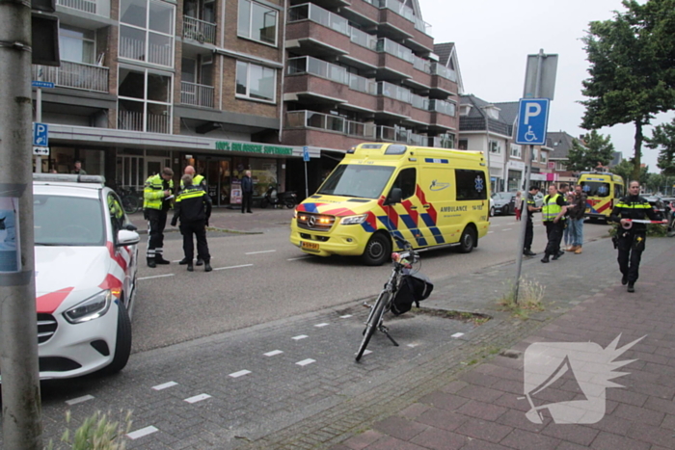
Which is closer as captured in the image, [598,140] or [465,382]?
[465,382]

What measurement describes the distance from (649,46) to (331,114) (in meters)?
16.9

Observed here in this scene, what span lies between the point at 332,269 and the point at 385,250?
127 cm

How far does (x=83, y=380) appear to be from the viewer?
4535 millimetres

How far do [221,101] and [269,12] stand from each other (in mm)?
6066

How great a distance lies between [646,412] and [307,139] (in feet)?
85.9

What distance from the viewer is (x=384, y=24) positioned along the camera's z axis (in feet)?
123

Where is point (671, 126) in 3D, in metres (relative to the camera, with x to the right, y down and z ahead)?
(15.09, -4.44, 25.48)

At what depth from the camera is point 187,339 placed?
5848mm

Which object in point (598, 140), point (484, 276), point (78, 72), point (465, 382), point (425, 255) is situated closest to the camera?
point (465, 382)

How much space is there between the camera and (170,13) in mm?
24234

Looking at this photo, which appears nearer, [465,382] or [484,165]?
[465,382]

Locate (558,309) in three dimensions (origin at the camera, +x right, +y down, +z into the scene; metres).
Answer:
(2.78, 1.07, 7.09)

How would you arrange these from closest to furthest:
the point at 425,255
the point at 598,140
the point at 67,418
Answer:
the point at 67,418, the point at 425,255, the point at 598,140

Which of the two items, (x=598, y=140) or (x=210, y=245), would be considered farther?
(x=598, y=140)

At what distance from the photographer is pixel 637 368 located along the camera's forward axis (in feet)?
15.9

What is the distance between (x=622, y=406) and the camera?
13.2 feet

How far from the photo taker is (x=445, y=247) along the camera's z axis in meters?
13.6

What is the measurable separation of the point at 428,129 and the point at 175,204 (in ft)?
122

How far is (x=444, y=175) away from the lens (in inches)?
498

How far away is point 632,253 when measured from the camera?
8.71m

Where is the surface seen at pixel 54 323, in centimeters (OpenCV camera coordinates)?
(-202, 70, 403)

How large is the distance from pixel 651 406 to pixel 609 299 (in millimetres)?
4161
